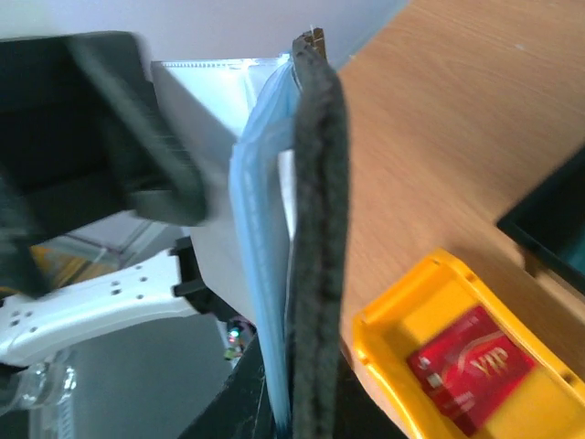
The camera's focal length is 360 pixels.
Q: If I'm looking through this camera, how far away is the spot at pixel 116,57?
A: The camera is 11.1 centimetres from the spot at pixel 116,57.
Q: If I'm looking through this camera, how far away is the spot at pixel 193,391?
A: The camera is 49.1 centimetres from the spot at pixel 193,391.
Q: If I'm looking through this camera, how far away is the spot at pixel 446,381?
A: The camera is 32.6 centimetres from the spot at pixel 446,381.
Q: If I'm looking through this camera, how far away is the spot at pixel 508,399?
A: The camera is 30.4 centimetres from the spot at pixel 508,399.
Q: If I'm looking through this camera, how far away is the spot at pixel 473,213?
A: The camera is 38.2 centimetres from the spot at pixel 473,213.
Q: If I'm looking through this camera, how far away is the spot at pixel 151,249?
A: The camera is 66.5 centimetres from the spot at pixel 151,249.
